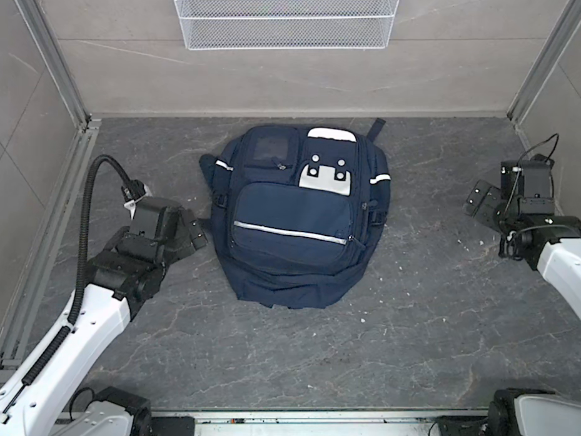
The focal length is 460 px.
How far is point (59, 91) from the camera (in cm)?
116.4
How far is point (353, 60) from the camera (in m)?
1.121
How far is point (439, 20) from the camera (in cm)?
105.4
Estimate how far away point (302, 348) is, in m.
0.850
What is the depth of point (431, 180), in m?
1.097
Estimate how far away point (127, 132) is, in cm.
119.9
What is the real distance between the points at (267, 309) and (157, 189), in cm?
39.4
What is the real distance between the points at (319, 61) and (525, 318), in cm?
70.5
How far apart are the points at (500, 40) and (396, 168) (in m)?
0.398
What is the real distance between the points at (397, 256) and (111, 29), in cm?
82.1
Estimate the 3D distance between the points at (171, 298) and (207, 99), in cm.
57.8
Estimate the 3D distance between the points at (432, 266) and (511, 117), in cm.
55.5
